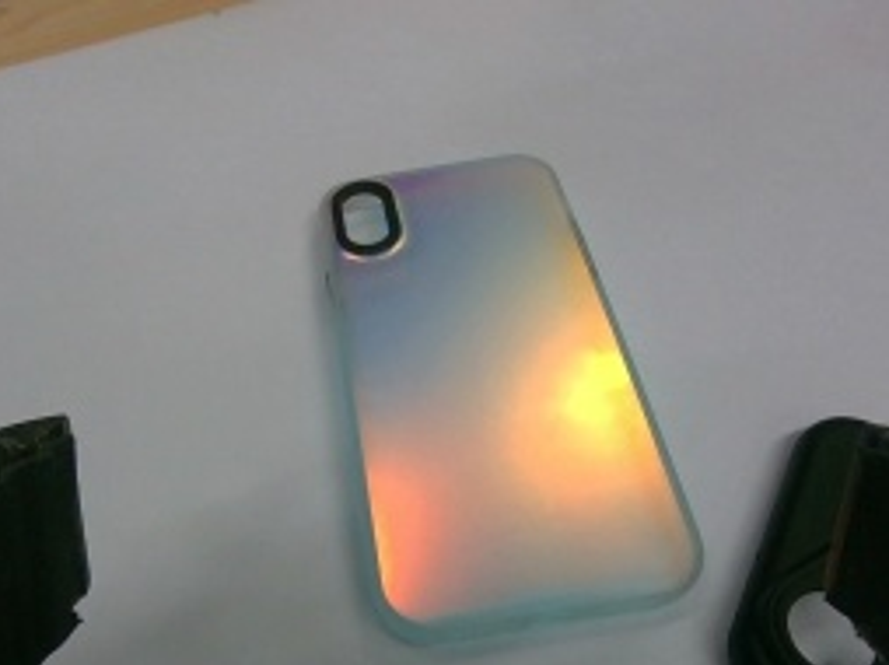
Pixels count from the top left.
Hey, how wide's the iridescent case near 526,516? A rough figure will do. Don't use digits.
seventy-four millimetres
